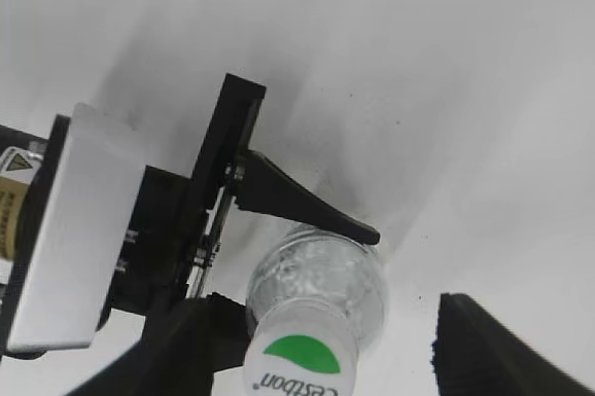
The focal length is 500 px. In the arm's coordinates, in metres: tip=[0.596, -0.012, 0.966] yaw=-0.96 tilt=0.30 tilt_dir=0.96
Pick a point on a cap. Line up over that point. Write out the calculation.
Cap: pixel (301, 366)
Going straight down, the gripper lands at: (333, 308)
Gap right in the picture ≈ -0.008 m
Gap up in the picture ≈ -0.013 m
Picture right, in the arm's axes = (cos(yaw), sin(yaw)) = (cos(-0.96), sin(-0.96)) = (0.574, -0.819)
Picture up, in the arm's axes = (-sin(yaw), cos(yaw)) = (0.819, 0.574)
Move = gap right × picture right + gap up × picture up = -0.008 × (0.574, -0.819) + (-0.013) × (0.819, 0.574) = (-0.015, -0.001) m
New position = tip + move = (0.596, -0.012) + (-0.015, -0.001) = (0.581, -0.013) m
Length of the move = √((-0.015)² + (-0.001)²) = 0.015 m
Lined up before moving (within 0.02 m)? 0.015 < 0.02, so yes
